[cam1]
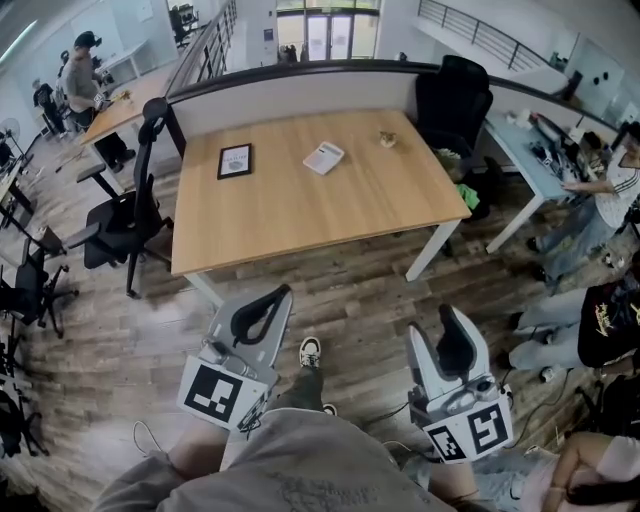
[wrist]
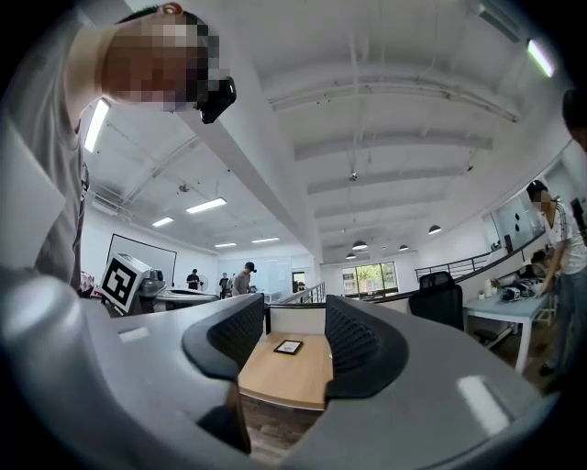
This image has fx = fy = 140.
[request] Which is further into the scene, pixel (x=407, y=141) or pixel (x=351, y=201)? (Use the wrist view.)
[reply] pixel (x=351, y=201)
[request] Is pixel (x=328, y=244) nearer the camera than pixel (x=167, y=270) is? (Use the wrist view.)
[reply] no
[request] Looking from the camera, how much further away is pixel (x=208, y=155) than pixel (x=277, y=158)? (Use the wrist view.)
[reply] 2.4 feet
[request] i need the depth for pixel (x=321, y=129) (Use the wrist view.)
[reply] 7.4 feet
